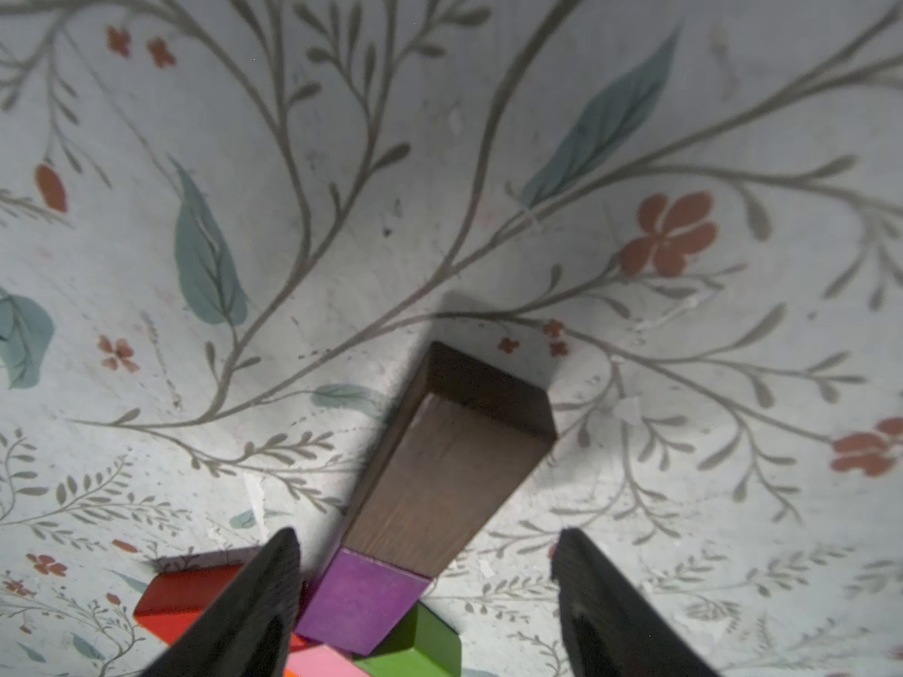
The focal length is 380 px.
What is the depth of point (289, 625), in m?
0.088
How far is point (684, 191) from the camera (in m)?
0.064
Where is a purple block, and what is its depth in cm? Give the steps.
Pixel: (362, 595)
Edge pixels: (312, 588), (400, 620)
Size in the image = sqrt((400 - 312)^2 + (620 - 588)^2) = 94 px
True size: about 3.0 cm
Depth = focal length * true size / size in the image = 380 * 3.0 / 94 = 12.1 cm
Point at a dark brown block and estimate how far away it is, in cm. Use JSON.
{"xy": [471, 431], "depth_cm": 7.7}
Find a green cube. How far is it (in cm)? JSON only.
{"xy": [418, 650], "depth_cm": 13.2}
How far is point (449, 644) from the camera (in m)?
0.145
